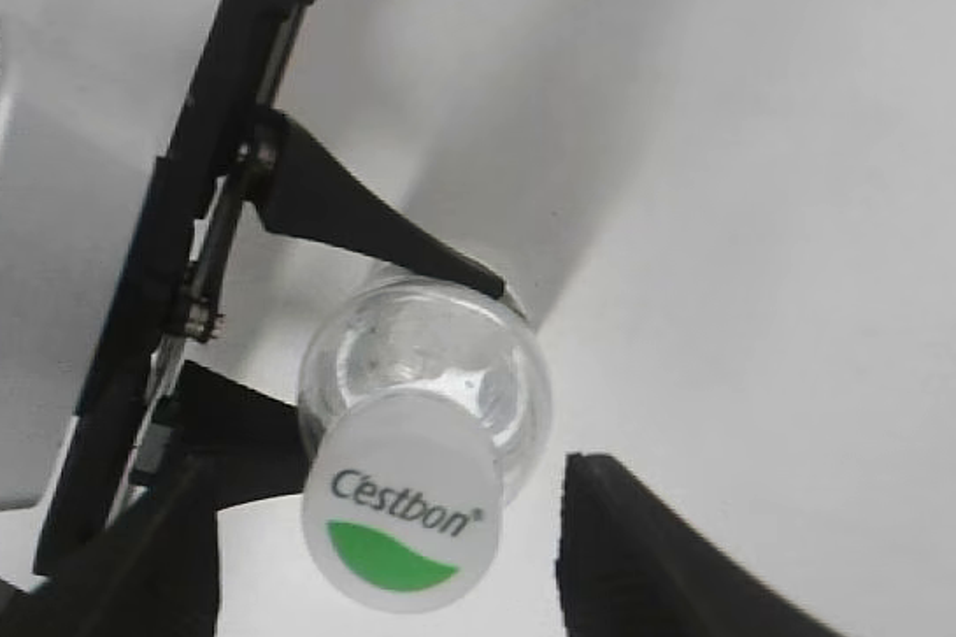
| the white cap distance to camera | 14.0 centimeters. |
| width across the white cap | 3.2 centimeters. |
